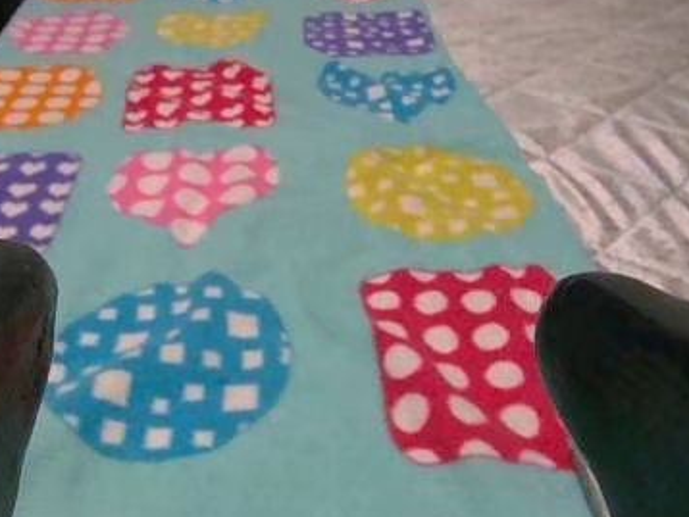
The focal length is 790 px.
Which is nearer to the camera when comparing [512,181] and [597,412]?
[597,412]

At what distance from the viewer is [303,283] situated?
0.477m

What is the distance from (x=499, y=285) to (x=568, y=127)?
255 mm

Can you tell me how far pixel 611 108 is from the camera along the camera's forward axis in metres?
0.718

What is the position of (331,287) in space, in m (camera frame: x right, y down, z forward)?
(-0.009, 0.018, 0.475)

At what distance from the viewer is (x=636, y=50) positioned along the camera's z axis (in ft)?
2.750

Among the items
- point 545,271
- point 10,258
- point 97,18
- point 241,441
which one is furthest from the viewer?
point 97,18

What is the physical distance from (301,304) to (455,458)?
0.135 meters

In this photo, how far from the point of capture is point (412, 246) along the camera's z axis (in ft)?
1.699

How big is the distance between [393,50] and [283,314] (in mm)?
446

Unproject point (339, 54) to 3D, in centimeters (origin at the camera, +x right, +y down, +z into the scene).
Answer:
(-0.6, -20.9, 79.6)

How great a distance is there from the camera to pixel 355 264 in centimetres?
49.8

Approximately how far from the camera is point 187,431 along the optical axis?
37.3 centimetres

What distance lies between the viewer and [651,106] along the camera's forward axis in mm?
724

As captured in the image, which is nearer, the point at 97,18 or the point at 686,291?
the point at 686,291

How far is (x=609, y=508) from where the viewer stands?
9.3cm

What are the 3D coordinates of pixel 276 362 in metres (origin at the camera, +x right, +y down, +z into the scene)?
(-0.038, 0.057, 0.417)

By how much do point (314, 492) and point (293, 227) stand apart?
0.723 ft

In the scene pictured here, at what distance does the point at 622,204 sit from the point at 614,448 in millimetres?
523

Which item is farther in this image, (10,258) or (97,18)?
(97,18)

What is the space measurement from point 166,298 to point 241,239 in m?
0.078

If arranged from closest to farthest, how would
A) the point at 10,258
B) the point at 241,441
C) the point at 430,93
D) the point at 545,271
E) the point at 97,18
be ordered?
the point at 10,258
the point at 241,441
the point at 545,271
the point at 430,93
the point at 97,18

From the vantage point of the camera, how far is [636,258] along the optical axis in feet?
1.723
